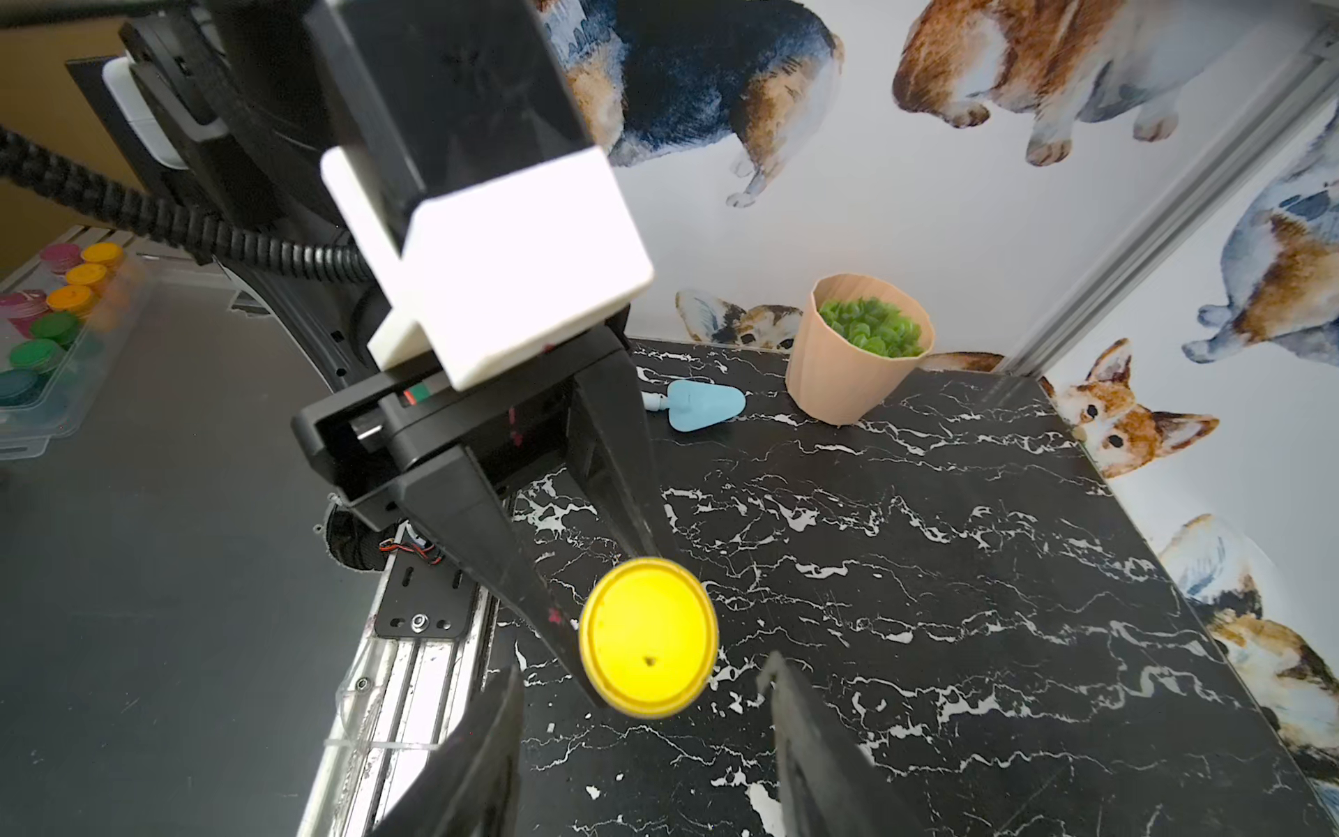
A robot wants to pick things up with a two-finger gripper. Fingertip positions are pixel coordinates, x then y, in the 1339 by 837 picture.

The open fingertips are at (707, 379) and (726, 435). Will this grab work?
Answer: Yes

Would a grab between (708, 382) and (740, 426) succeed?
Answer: Yes

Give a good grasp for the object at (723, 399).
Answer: [[702, 380], [720, 434]]

